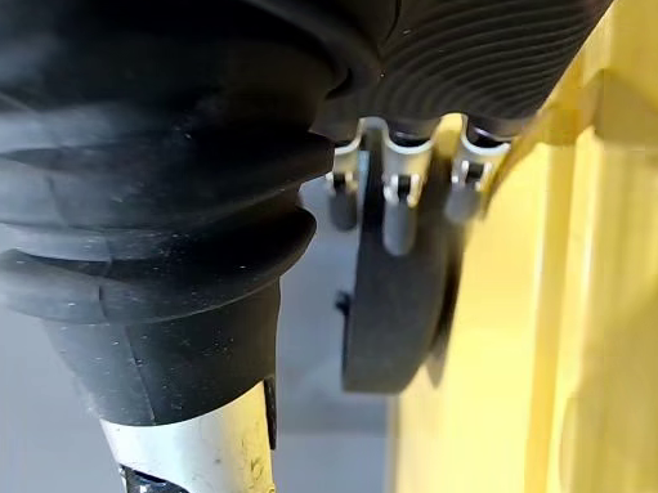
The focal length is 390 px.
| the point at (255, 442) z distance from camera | 3.8 inches. |
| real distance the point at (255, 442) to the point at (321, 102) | 3.2 inches. |
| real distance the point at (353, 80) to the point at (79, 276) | 2.3 inches. |
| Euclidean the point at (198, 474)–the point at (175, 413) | 0.7 inches. |
